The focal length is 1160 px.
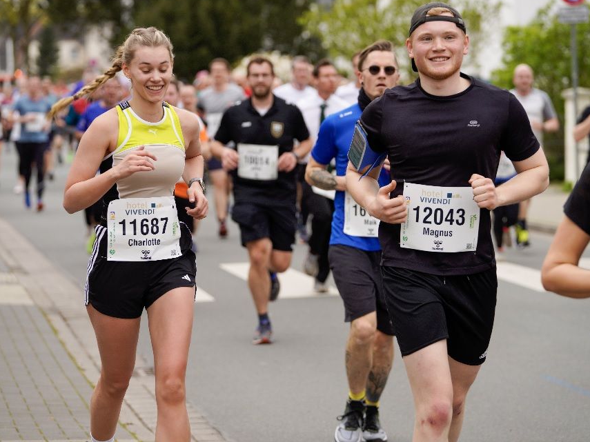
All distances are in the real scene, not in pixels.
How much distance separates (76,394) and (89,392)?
0.10m

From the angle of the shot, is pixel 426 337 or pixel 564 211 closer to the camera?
pixel 564 211

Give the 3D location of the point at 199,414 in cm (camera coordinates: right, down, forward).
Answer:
(-55, 111, 672)

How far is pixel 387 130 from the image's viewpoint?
456 cm

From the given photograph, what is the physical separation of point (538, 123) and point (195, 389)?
8.26m

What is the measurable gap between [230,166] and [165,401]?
4.69 meters

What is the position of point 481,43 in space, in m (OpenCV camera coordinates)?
(5.44, -5.18, 33.97)

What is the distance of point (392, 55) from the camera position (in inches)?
253

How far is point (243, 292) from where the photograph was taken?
37.0 feet

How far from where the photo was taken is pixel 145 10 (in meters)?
45.2

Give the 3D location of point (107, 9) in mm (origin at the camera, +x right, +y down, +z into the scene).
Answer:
(-8400, -9450, 52149)

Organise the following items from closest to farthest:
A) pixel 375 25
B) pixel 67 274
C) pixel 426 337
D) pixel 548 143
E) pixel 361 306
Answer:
1. pixel 426 337
2. pixel 361 306
3. pixel 67 274
4. pixel 548 143
5. pixel 375 25

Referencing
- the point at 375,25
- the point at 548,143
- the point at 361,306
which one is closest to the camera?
the point at 361,306

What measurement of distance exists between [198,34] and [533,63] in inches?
989

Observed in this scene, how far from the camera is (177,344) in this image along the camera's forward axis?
15.1 ft

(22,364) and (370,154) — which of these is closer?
(370,154)

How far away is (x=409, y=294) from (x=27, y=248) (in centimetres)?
1083

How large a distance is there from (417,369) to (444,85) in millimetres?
1099

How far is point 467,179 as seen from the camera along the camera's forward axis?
4.46 m

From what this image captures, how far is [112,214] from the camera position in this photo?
15.9 ft

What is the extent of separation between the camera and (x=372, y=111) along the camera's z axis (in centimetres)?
466

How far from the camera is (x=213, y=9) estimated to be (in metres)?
45.8

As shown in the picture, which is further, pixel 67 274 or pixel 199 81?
pixel 199 81
